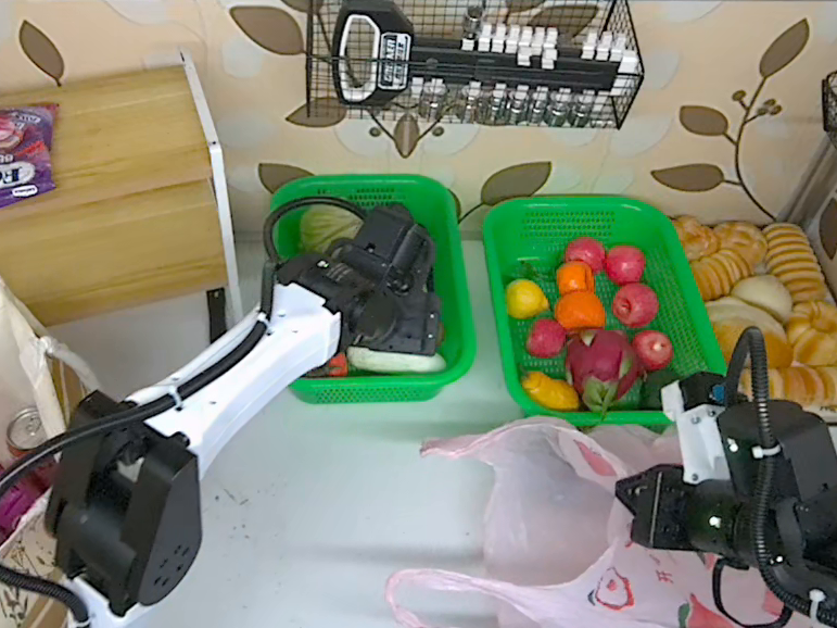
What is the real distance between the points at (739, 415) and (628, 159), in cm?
66.2
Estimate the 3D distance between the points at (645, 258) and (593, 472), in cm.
42.9
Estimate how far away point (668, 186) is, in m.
1.19
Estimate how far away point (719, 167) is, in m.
1.17
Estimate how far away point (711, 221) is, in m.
1.20
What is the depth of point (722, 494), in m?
0.62
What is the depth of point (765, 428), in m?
0.53
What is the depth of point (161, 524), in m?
0.50
